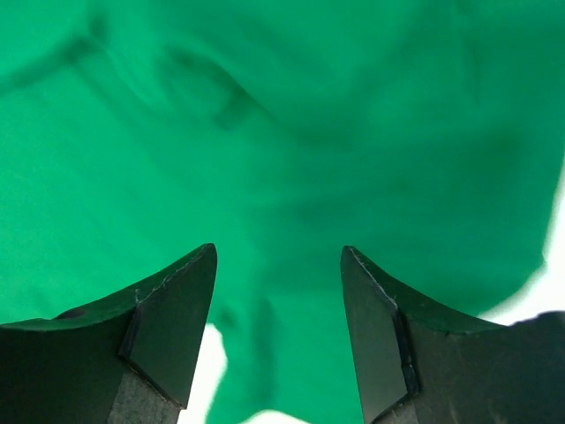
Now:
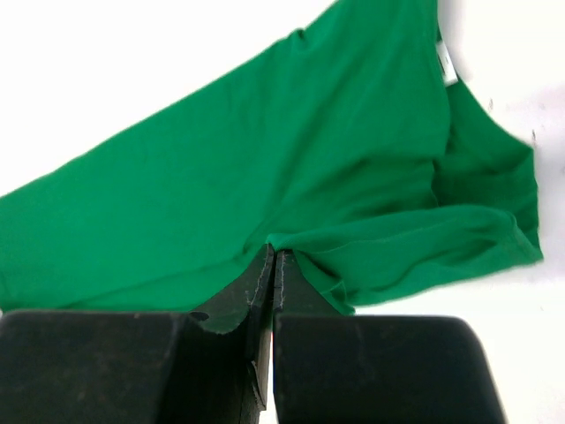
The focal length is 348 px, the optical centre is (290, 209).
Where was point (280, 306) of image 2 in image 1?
on the gripper
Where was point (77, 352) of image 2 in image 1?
on the gripper
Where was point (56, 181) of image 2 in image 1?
out of view
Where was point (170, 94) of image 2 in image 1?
out of view
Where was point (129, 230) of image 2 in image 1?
out of view
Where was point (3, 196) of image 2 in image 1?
out of view
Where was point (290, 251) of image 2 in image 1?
on the gripper
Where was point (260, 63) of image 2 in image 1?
out of view
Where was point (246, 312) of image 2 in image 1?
on the gripper
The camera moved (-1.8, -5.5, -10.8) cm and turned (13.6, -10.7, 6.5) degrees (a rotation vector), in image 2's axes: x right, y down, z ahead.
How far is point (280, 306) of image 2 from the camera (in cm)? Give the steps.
Same point in image 1: it moves with the camera, so can't triangulate
Estimated depth ≈ 8.2 cm
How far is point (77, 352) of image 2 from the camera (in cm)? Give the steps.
Same point in image 1: it moves with the camera, so can't triangulate
Estimated depth ≈ 3.1 cm
